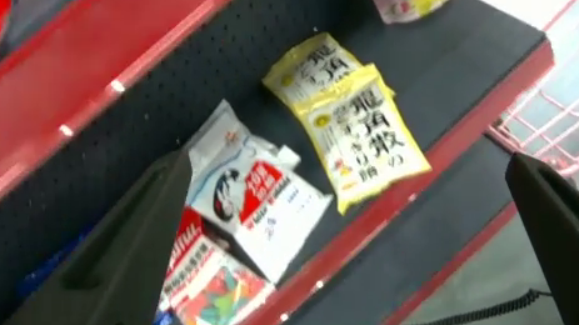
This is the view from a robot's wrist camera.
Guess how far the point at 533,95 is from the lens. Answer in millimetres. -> The point at 533,95 sits about 993 mm away.
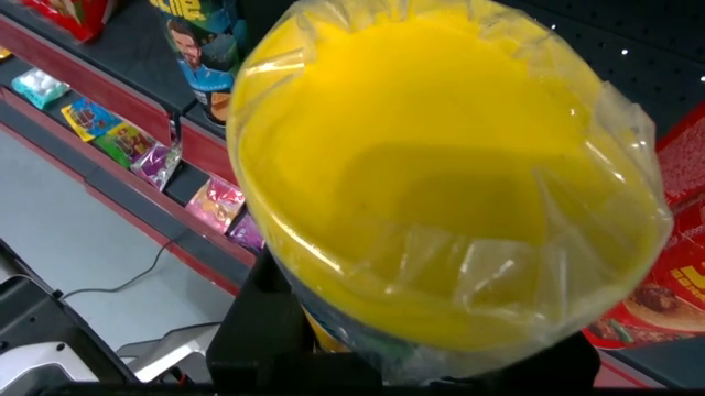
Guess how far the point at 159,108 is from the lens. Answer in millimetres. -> The point at 159,108 sits about 374 mm away.
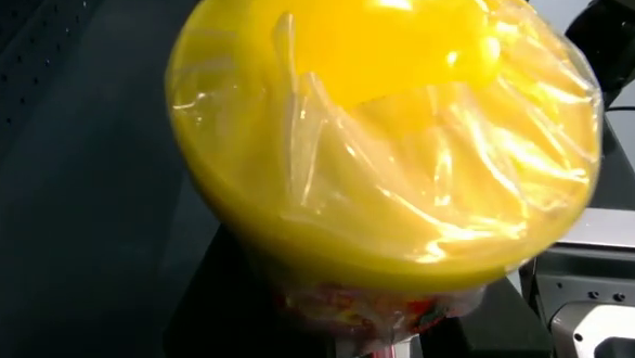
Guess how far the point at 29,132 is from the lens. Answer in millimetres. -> The point at 29,132 sits about 311 mm away.
